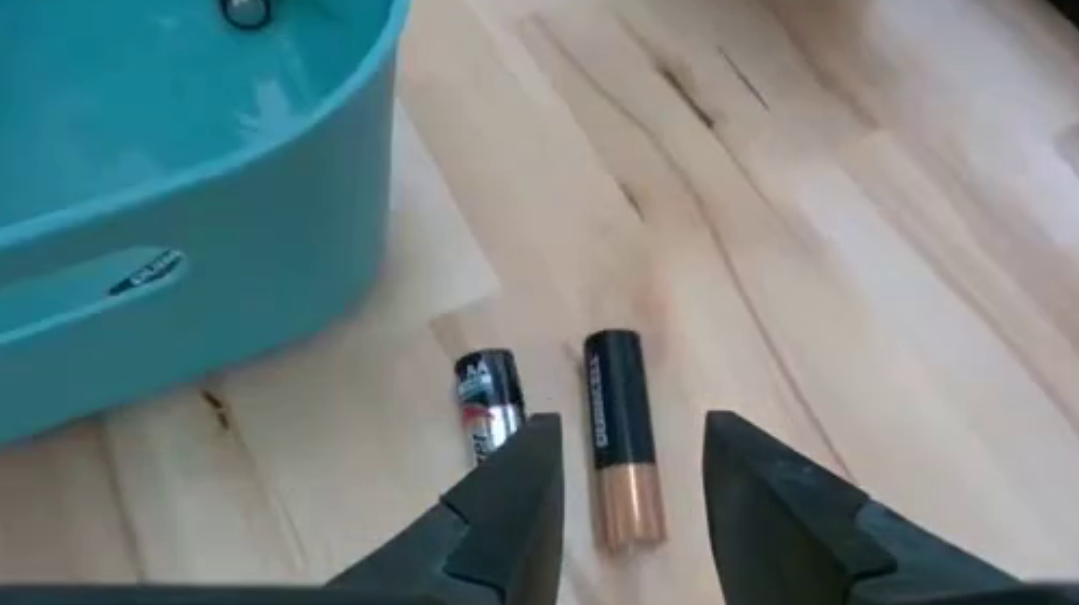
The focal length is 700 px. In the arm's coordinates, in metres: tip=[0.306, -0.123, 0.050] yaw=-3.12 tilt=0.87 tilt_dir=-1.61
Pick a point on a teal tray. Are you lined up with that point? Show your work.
Teal tray: at (126, 169)
Going straight down, the gripper lands at: (591, 519)
Offset right in the picture ≈ -0.122 m
Offset up in the picture ≈ 0.088 m
Picture right, in the arm's axes = (cos(yaw), sin(yaw)) = (cos(-3.12), sin(-3.12)) = (-1.000, -0.022)
Picture up, in the arm's axes = (-sin(yaw), cos(yaw)) = (0.022, -1.000)
Move = offset right × picture right + offset up × picture up = -0.122 × (-1.000, -0.022) + 0.088 × (0.022, -1.000) = (0.124, -0.085) m
New position = tip + move = (0.306, -0.123) + (0.124, -0.085) = (0.430, -0.208) m
Distance to move = √(0.124² + (-0.085)²) = 0.150 m
Lined up (within 0.02 m)? 0.150 ≥ 0.02, so no
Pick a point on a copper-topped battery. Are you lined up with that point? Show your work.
Copper-topped battery: at (617, 377)
Going straight down, the gripper lands at: (591, 519)
Offset right in the picture ≈ 0.006 m
Offset up in the picture ≈ 0.031 m
Picture right, in the arm's axes = (cos(yaw), sin(yaw)) = (cos(-3.12), sin(-3.12)) = (-1.000, -0.022)
Picture up, in the arm's axes = (-sin(yaw), cos(yaw)) = (0.022, -1.000)
Move = offset right × picture right + offset up × picture up = 0.006 × (-1.000, -0.022) + 0.031 × (0.022, -1.000) = (-0.005, -0.031) m
New position = tip + move = (0.306, -0.123) + (-0.005, -0.031) = (0.301, -0.154) m
Distance to move = √((-0.005)² + (-0.031)²) = 0.031 m
Lined up (within 0.02 m)? 0.031 ≥ 0.02, so no
